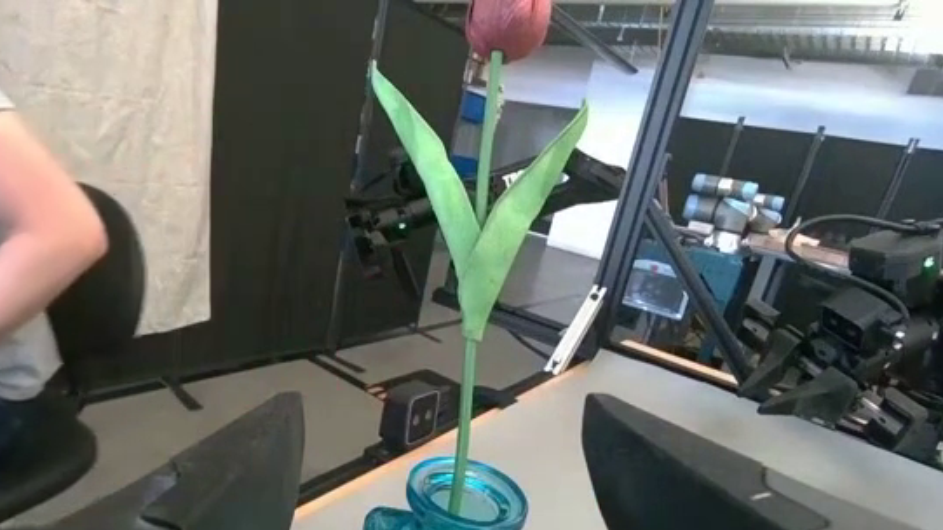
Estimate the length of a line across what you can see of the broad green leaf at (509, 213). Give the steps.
Actual size: about 1.7 cm
Edges: (493, 205), (531, 224)
Size in the image = sqrt((531 - 493)^2 + (224 - 205)^2) = 42 px
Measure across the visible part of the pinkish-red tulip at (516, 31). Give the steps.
Actual size: about 3.3 cm
Edges: (466, 31), (546, 31)
Size in the image = 546 - 466 = 80 px
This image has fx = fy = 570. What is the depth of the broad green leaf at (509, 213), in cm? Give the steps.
Depth = focal length * actual size / size in the image = 570 * 1.7 / 42 = 23.1 cm
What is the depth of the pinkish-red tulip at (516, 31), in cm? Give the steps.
Depth = focal length * actual size / size in the image = 570 * 3.3 / 80 = 23.5 cm
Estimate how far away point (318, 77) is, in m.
2.328
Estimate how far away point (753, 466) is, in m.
0.076
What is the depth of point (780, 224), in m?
2.738
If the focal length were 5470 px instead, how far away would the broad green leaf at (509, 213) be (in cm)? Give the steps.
Depth = focal length * actual size / size in the image = 5470 * 1.7 / 42 = 221.4 cm
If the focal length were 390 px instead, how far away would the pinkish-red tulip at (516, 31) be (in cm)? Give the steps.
Depth = focal length * actual size / size in the image = 390 * 3.3 / 80 = 16.1 cm
